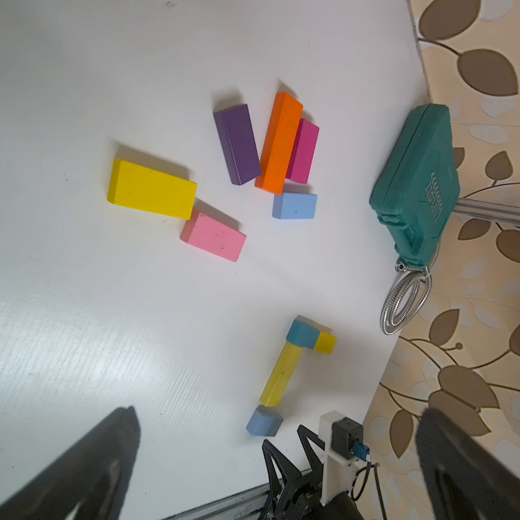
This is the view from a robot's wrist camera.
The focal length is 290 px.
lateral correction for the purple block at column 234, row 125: Left.
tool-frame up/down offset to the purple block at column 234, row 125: 7.1 cm up.
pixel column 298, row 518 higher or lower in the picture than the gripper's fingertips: Lower.
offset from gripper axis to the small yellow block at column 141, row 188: 9.9 cm to the left, 3.5 cm up.
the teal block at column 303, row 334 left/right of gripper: Right.
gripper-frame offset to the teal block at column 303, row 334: 3.6 cm to the right, 19.2 cm down, 26.4 cm forward.
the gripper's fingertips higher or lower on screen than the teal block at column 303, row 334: Lower.
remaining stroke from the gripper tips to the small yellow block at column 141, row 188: 14.8 cm.
